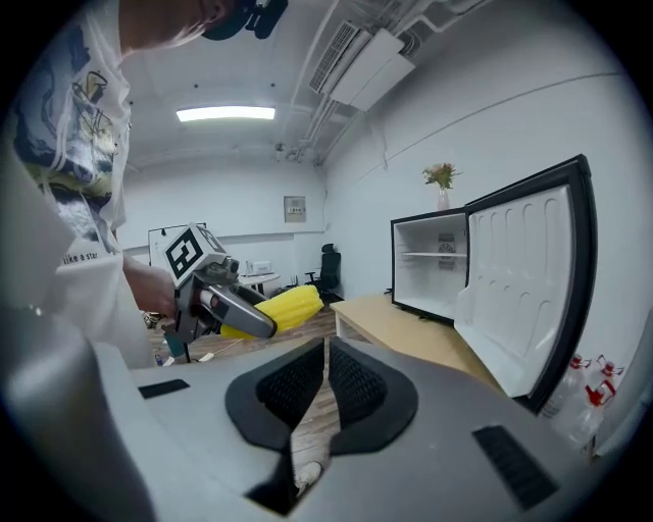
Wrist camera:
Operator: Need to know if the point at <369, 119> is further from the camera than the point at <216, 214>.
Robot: No
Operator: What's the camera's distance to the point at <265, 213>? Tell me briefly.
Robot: About 2.81 meters from the camera.
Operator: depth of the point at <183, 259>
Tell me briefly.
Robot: Estimated at 0.15 meters.
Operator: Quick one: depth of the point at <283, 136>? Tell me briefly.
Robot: The depth is 2.10 meters.
